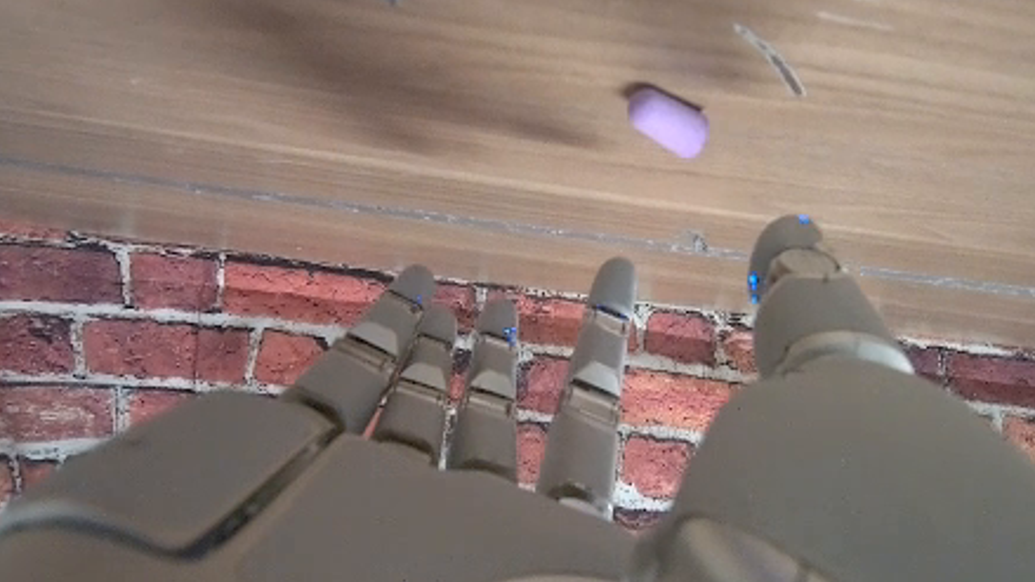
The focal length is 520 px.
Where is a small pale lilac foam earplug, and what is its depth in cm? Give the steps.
Position in the image: (666, 116)
Endpoints: (627, 102), (703, 140)
Size in the image = √((703 − 627)² + (140 − 102)²) = 85 px
True size ≈ 2.5 cm
Depth = focal length × true size / size in the image = 520 × 2.5 / 85 = 15.3 cm
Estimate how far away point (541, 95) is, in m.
0.164
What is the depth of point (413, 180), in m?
0.259
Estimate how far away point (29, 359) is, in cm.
55.8
